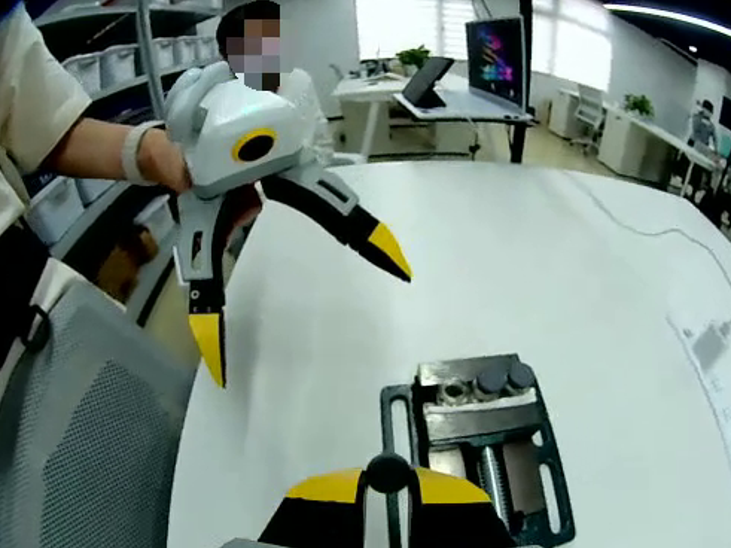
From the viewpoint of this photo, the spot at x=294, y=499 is 7.0 centimeters away.
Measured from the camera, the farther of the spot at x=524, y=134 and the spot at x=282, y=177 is the spot at x=524, y=134.
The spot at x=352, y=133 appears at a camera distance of 263.8 centimeters.
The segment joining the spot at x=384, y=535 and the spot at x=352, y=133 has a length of 287.4 centimeters.
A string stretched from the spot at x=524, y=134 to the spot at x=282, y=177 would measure 79.7 centimeters.
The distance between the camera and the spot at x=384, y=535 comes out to 15.7 centimeters.
